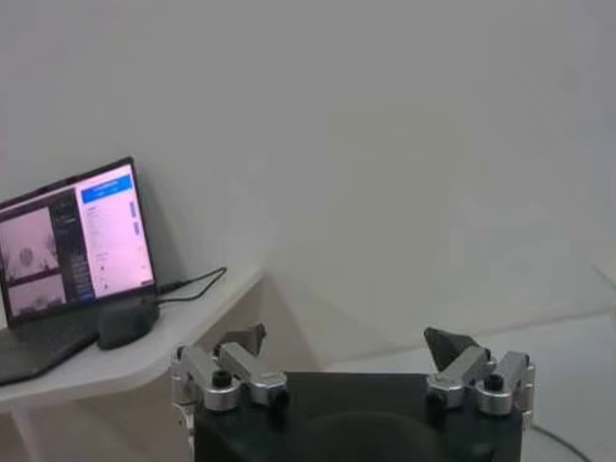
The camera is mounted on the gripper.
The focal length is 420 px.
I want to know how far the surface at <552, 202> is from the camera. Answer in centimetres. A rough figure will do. Along the camera's viewing axis, the surface at <552, 202> is 59 cm out.
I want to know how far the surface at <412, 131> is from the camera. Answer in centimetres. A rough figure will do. Along the camera's viewing axis, the surface at <412, 131> is 62 cm out.
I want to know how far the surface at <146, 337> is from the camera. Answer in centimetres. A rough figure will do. Along the camera's viewing axis, the surface at <146, 337> is 52 cm out.
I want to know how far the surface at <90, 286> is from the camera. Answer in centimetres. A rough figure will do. Along the camera's viewing axis, the surface at <90, 286> is 77 cm out.
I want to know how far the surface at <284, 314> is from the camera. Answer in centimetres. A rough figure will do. Along the camera's viewing axis, the surface at <284, 314> is 74 cm out.
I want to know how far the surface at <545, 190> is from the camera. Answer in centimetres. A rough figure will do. Along the camera's viewing axis, the surface at <545, 190> is 59 cm out.
